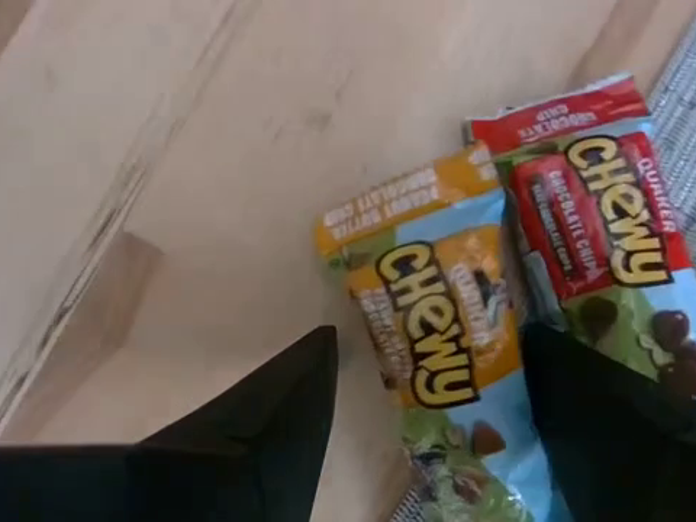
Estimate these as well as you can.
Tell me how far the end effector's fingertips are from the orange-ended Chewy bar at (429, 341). 20 mm
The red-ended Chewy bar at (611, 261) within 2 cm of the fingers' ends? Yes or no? no
